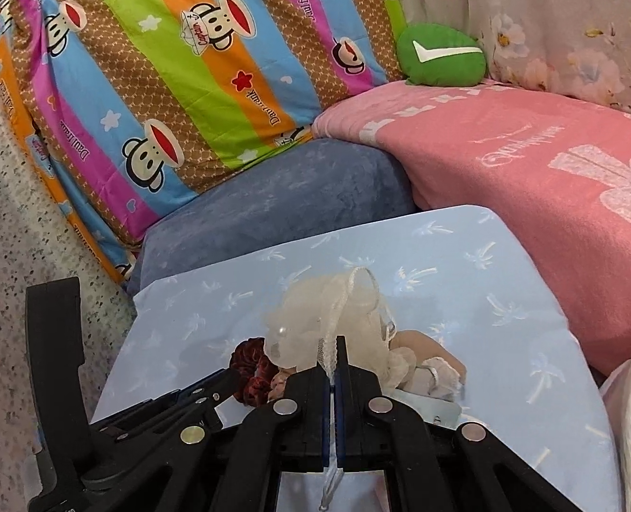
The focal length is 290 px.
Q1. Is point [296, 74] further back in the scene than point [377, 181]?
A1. yes

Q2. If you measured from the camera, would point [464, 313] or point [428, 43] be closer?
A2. Point [464, 313] is closer to the camera.

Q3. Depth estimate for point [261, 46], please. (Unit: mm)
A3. The camera is 732 millimeters from point [261, 46].

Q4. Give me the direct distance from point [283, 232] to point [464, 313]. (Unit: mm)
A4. My estimate is 450 millimeters.

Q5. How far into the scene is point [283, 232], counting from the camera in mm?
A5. That's 647 millimeters.

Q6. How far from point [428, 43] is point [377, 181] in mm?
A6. Straight line: 706 millimeters.

